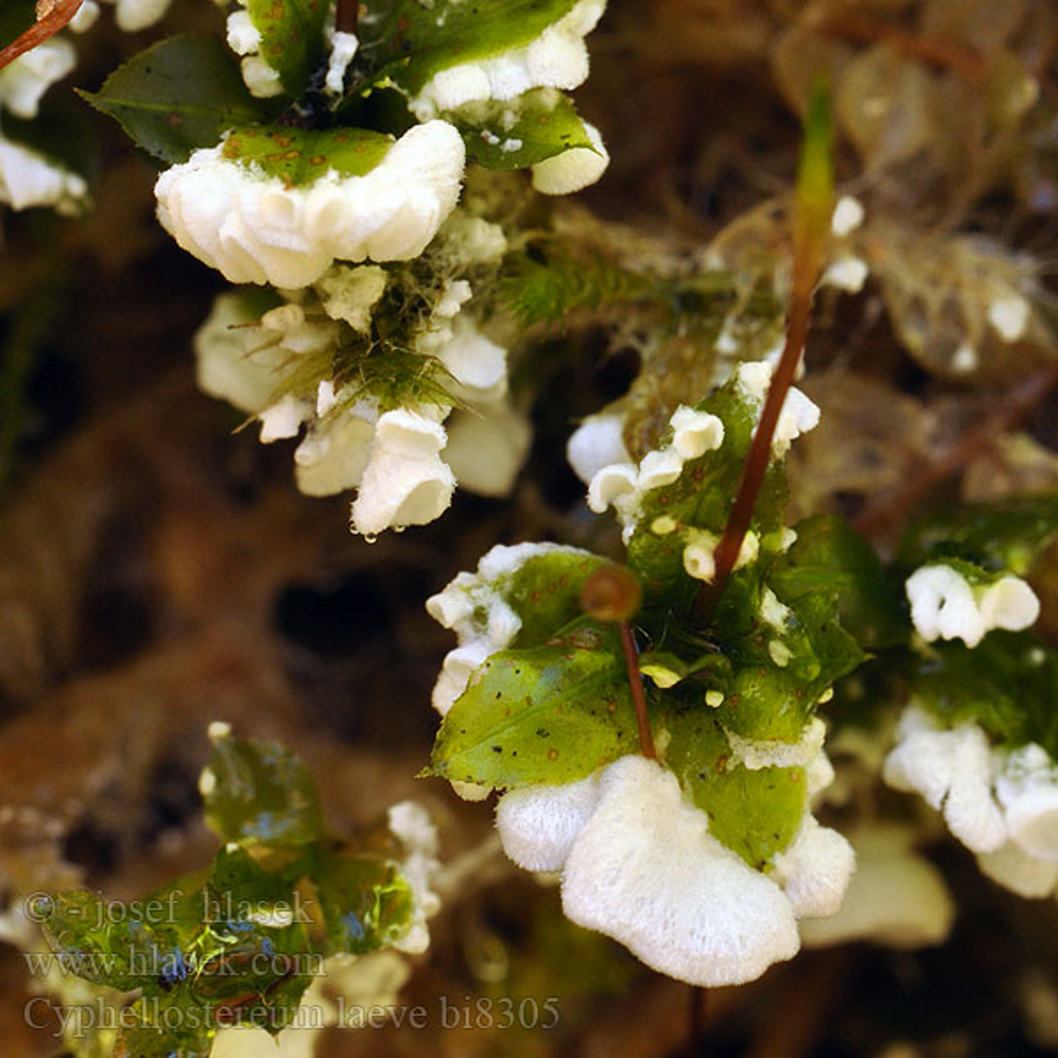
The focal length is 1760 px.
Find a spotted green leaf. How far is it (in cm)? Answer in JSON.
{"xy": [700, 505], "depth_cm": 4.4}
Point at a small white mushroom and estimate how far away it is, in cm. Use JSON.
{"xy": [672, 884], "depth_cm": 4.2}
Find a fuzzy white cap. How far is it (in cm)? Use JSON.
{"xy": [314, 210], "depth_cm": 4.0}
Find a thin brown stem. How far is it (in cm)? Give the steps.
Location: (796, 337)
Endpoints: (706, 623), (827, 94)
Size in pixels = sqrt((827 - 706)**2 + (623 - 94)**2) = 543 px
Real size ~ 1.1 cm
Depth = focal length * real size / size in pixels = 1760 * 1.1 / 543 = 3.6 cm
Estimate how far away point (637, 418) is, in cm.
4.9
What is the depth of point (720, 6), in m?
0.06
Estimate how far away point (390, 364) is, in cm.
4.5
